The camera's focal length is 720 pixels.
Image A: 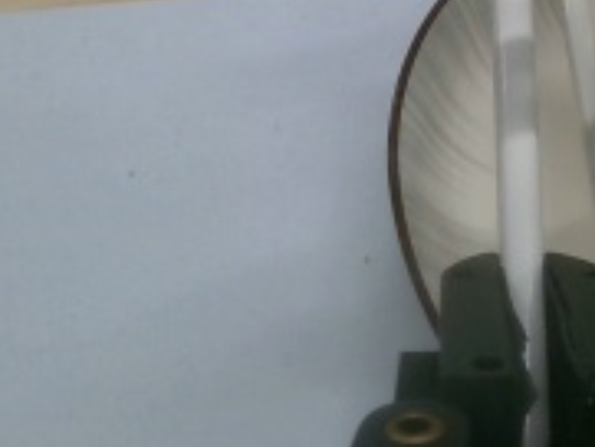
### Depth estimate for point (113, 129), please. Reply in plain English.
Its depth is about 0.192 meters.

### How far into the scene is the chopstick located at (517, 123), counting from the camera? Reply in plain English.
Roughly 0.106 meters from the viewpoint.

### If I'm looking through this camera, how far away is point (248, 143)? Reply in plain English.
0.186 meters.

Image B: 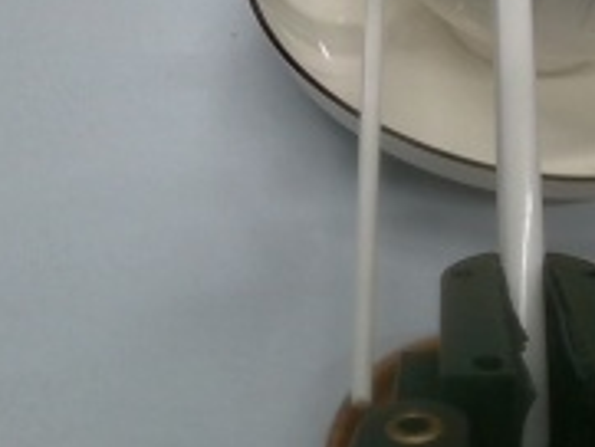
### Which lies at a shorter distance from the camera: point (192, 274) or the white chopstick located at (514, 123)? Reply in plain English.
Going with the white chopstick located at (514, 123).

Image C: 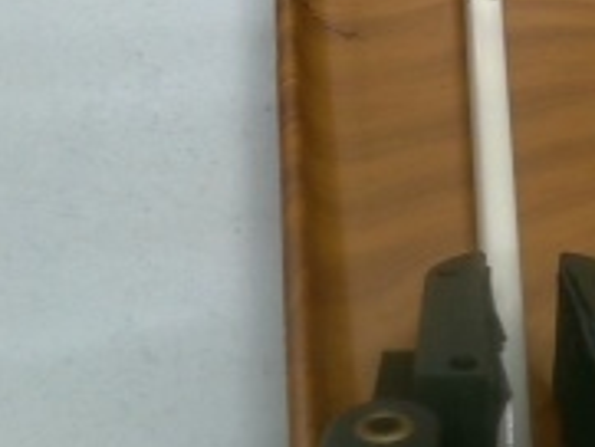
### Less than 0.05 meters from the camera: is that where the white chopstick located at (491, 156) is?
no

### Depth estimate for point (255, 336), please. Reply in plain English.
I'd say 0.117 meters.

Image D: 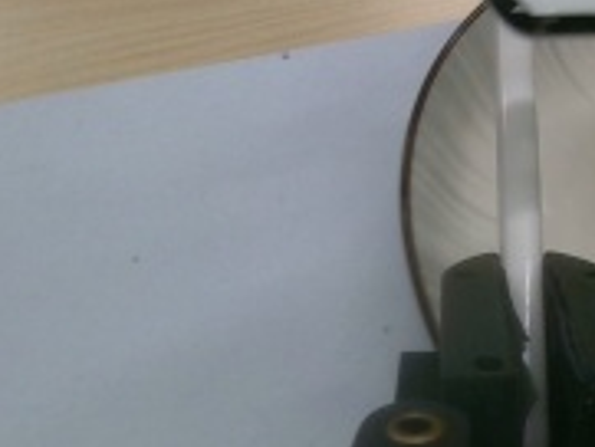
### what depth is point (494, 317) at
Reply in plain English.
Roughly 0.082 meters.

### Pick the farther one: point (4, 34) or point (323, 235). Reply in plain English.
Point (4, 34) is the more distant one.

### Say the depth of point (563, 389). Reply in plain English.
About 0.074 meters.

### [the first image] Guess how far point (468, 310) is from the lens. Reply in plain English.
Looks like 0.085 meters.

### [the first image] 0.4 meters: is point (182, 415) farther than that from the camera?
no

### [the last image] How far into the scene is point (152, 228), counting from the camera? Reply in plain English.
Roughly 0.181 meters.

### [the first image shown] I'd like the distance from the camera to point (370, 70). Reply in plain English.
0.195 meters.

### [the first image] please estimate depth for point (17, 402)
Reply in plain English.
It's 0.156 meters away.

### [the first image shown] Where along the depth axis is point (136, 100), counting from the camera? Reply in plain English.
Its depth is about 0.197 meters.

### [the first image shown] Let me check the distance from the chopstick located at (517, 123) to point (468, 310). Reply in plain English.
That's roughly 0.036 meters.

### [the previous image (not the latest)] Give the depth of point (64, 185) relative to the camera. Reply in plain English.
Around 0.131 meters.

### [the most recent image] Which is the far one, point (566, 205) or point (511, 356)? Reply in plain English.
Looks like point (566, 205).

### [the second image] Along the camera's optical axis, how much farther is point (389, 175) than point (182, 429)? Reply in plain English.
Approximately 0.051 meters.

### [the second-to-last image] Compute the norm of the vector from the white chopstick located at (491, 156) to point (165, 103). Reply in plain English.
Estimated: 0.060 meters.

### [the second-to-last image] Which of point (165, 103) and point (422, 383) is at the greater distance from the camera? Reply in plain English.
Point (165, 103) is the farther one.

